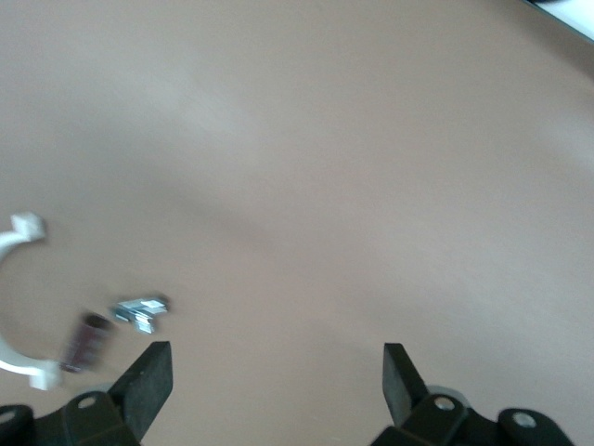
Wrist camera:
> How far does the camera sit from the point at (x=277, y=119)? Tell me briefly.
Estimated at 0.398 m.
> Need depth of the point at (x=378, y=385) from the camera. Tell me briefly.
About 0.405 m.
> Range to the small dark block at (x=84, y=339)? Answer in a sentence.
The camera is 0.400 m from the small dark block at (x=84, y=339).
